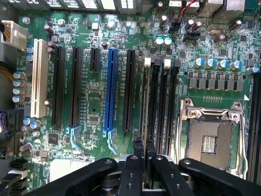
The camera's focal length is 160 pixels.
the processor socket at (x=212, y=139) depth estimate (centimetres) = 18.3
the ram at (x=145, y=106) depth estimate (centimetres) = 18.3
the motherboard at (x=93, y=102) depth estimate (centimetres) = 18.9
